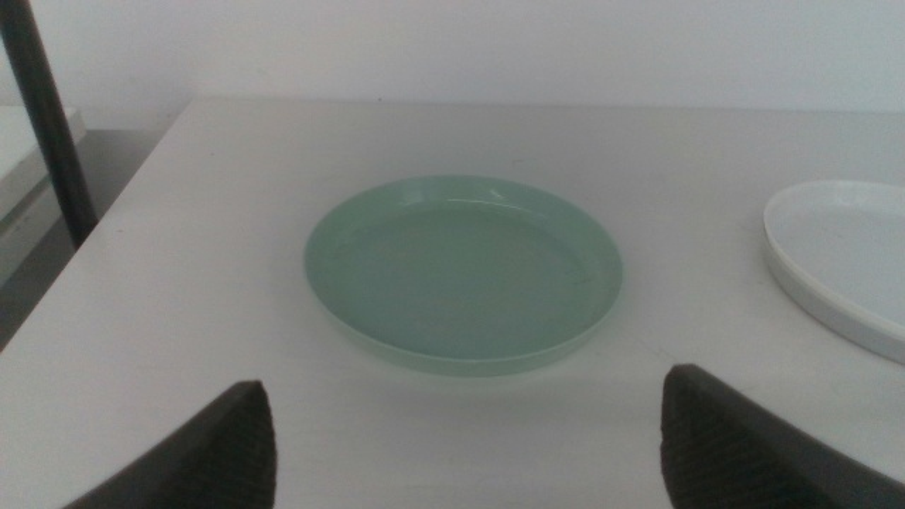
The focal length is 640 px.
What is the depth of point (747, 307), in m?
0.37
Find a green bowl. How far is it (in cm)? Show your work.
Pixel: (465, 273)
Endpoints: (329, 213), (597, 320)
Apparent size = √((597 - 329)² + (320 - 213)²) = 289 px
Physical size ≈ 17.7 cm
Distance from the camera = focal length · physical size / apparent size = 640 · 17.7 / 289 = 39.2 cm
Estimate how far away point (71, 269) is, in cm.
37.5
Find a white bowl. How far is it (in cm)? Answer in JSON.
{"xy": [847, 262], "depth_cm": 40.4}
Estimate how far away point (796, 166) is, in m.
0.52
